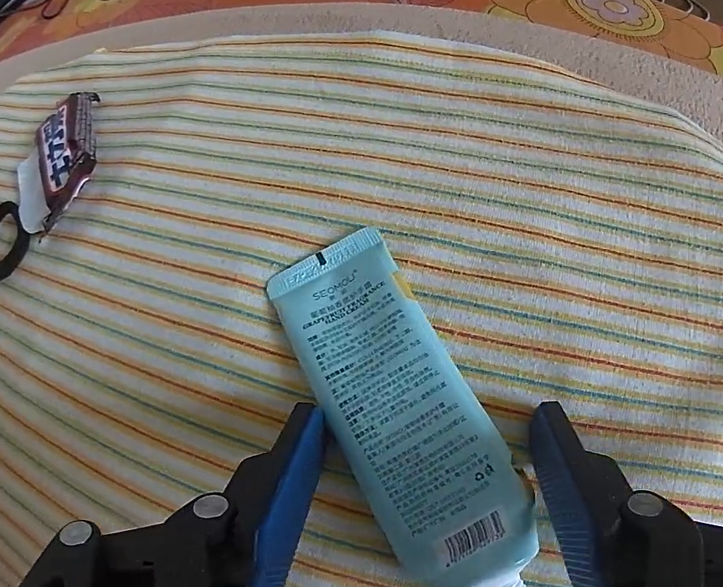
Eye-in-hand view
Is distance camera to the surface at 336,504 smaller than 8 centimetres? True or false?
false
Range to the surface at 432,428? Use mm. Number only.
109
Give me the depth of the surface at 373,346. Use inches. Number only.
4.8
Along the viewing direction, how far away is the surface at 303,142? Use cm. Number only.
15.9
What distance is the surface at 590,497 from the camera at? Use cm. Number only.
7.3
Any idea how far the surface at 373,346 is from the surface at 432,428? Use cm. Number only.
2.6
